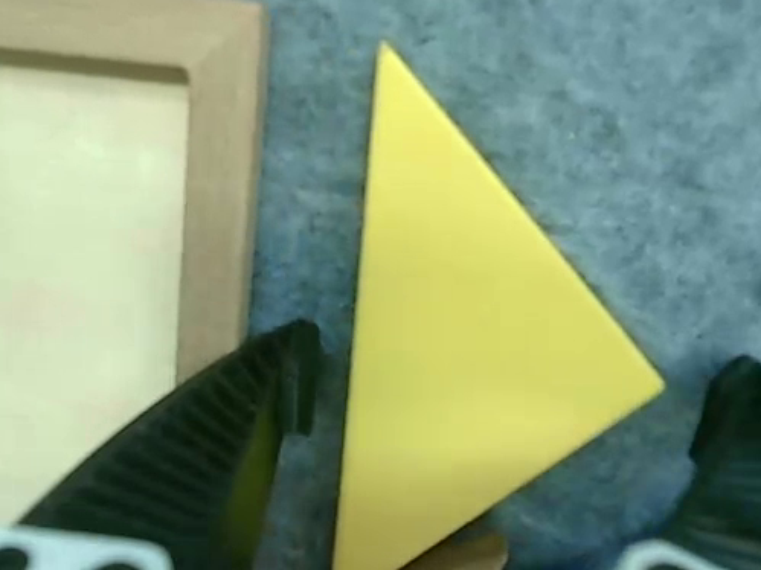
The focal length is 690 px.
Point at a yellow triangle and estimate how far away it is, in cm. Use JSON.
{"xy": [493, 365], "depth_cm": 10.7}
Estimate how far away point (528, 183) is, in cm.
10.6
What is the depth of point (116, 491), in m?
0.081
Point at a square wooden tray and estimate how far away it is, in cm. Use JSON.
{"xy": [49, 136], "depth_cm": 10.5}
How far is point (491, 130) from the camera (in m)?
0.104
